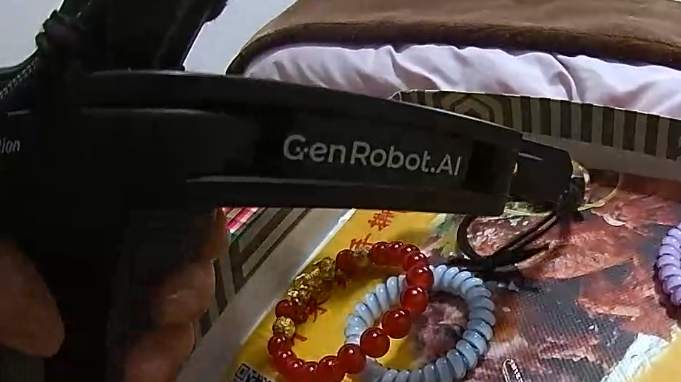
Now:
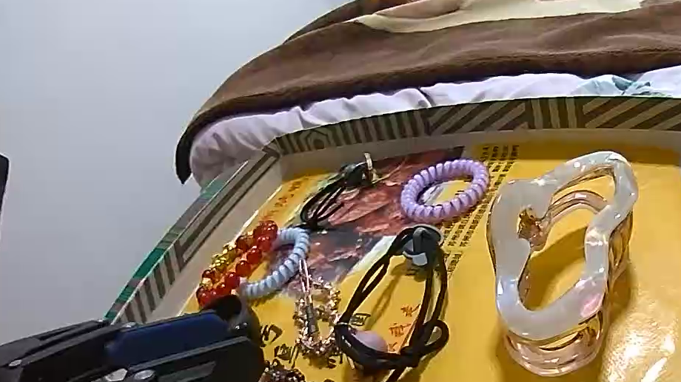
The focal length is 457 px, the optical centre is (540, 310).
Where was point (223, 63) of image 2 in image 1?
out of view
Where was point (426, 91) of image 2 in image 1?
[567, 63]
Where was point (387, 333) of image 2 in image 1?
out of view
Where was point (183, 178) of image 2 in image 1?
hidden
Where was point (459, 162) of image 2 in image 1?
out of view
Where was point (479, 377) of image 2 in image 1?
out of view
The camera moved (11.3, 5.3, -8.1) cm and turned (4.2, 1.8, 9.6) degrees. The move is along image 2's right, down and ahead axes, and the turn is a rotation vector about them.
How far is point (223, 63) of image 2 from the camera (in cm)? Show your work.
Match in image 1: out of view, so can't triangulate
Depth by eye ≈ 109.0 cm
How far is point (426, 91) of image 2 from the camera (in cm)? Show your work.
Match in image 1: (567, 63)
Lens distortion: too large to triangulate
Depth by eye ≈ 49.9 cm
